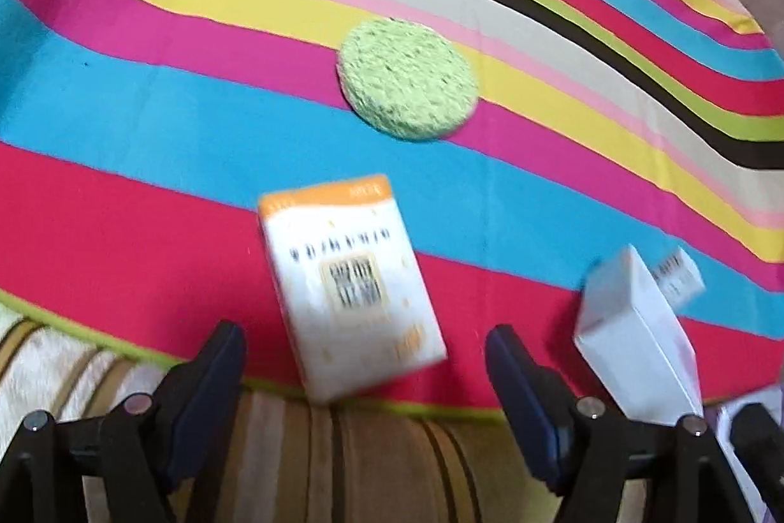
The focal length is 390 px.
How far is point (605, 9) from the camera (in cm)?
35.2
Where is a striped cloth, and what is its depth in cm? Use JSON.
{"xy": [143, 78], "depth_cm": 16.3}
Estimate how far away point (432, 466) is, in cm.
11.2
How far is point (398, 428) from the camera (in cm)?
12.7
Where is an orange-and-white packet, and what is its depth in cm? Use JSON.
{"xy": [359, 314], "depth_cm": 12.6}
